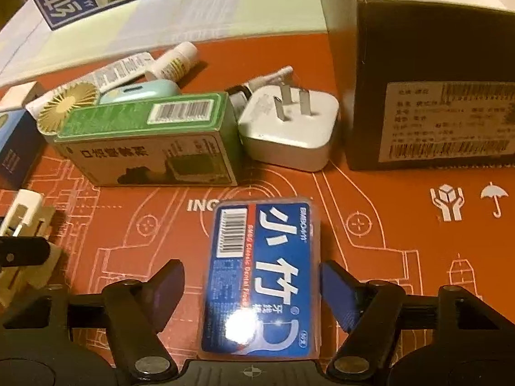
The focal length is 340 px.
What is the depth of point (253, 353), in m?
0.118
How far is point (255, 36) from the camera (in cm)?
30.8
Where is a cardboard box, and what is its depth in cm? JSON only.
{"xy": [183, 139], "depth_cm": 18.1}
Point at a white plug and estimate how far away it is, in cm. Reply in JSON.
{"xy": [286, 124], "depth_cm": 20.2}
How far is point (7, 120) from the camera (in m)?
0.250
